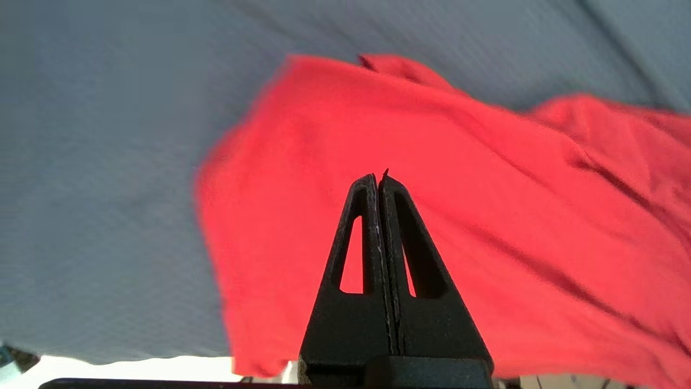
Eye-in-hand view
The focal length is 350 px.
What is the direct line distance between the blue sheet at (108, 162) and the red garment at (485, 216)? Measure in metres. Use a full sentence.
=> The real-world distance between the blue sheet at (108, 162) and the red garment at (485, 216) is approximately 0.257m.
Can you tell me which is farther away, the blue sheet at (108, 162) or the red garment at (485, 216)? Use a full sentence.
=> Of the blue sheet at (108, 162) and the red garment at (485, 216), the one with the larger depth is the red garment.
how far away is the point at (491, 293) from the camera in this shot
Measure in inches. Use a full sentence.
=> Relative to the camera, the point at (491, 293) sits at a depth of 10.3in.
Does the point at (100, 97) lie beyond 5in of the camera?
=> Yes.
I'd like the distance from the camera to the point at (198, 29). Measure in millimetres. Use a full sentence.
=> The estimated depth of the point at (198, 29) from the camera is 222mm.
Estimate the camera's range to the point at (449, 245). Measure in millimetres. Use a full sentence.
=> Looking through the camera, the point at (449, 245) is about 256mm away.
